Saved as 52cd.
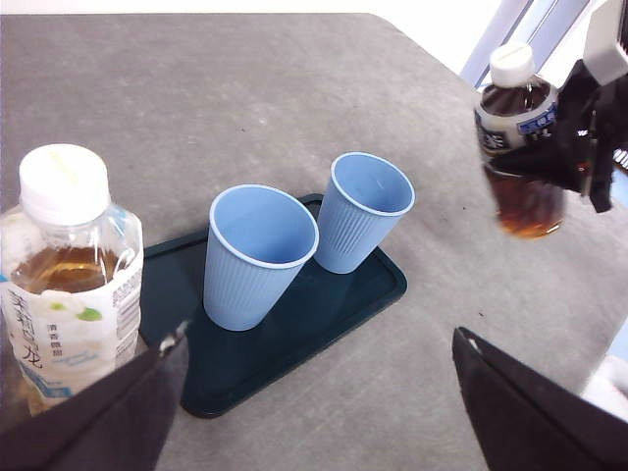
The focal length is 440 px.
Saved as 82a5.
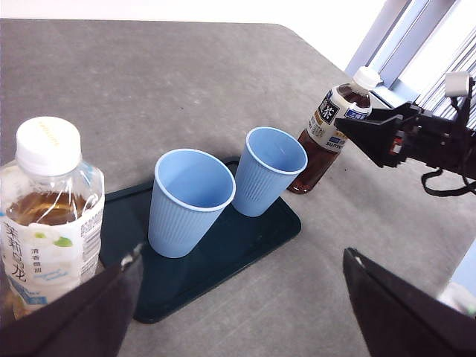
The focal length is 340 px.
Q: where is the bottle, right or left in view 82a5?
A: Right
